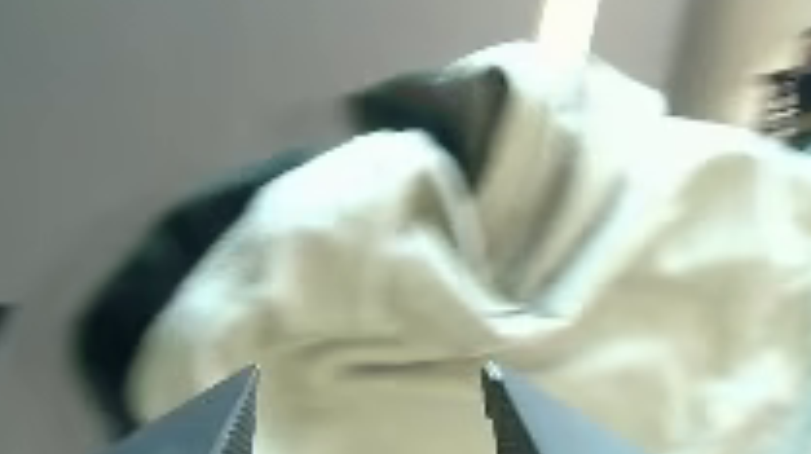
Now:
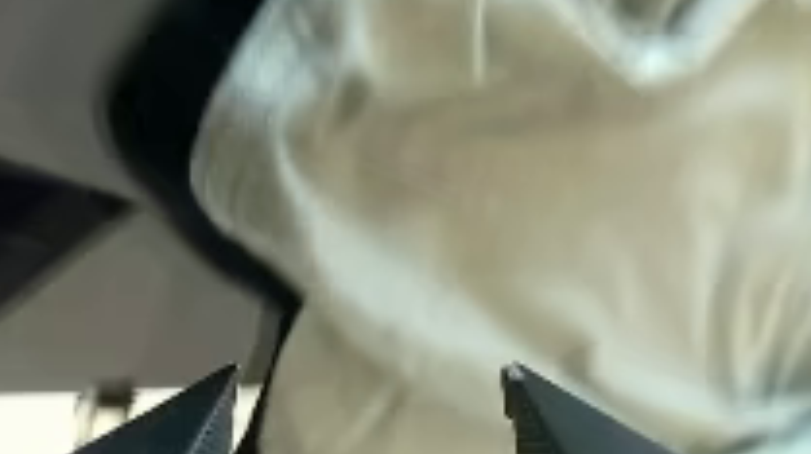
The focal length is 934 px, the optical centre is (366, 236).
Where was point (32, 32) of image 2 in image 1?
[38, 340]
